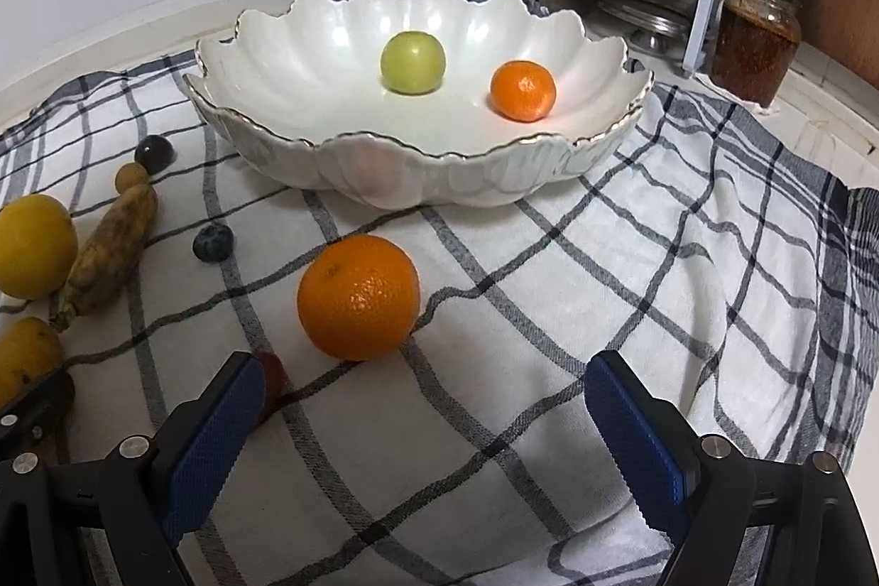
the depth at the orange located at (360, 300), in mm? 144
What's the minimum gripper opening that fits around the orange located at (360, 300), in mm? 44
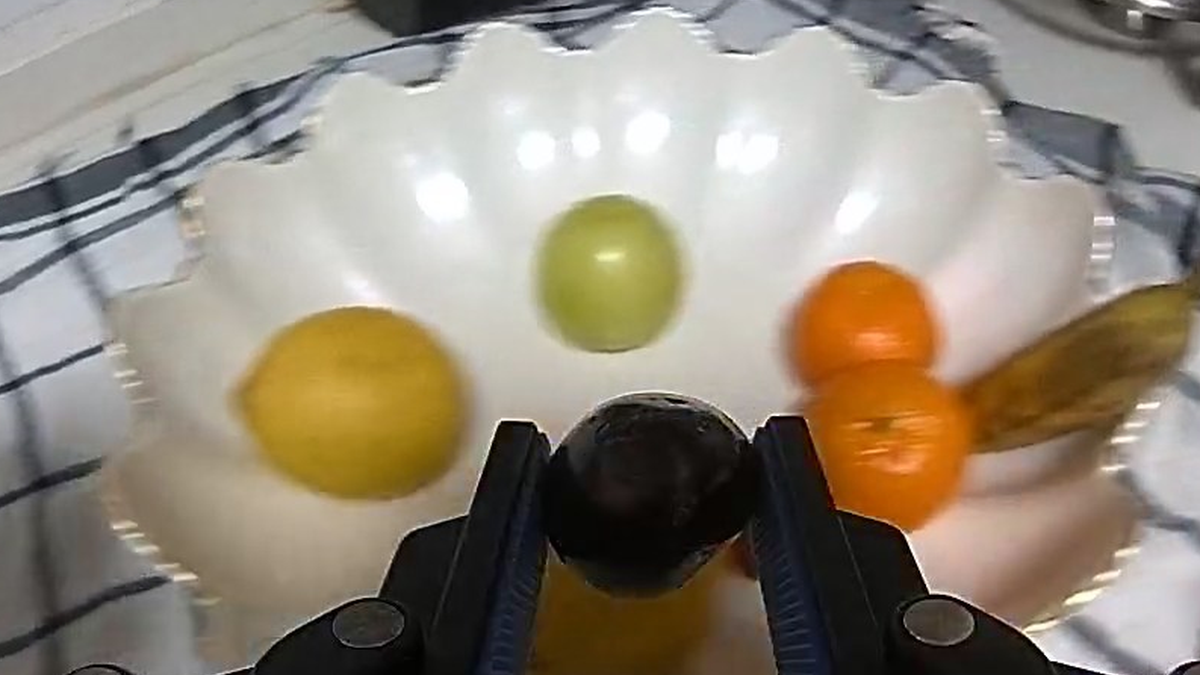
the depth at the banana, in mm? 194
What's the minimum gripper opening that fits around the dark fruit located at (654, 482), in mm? 27
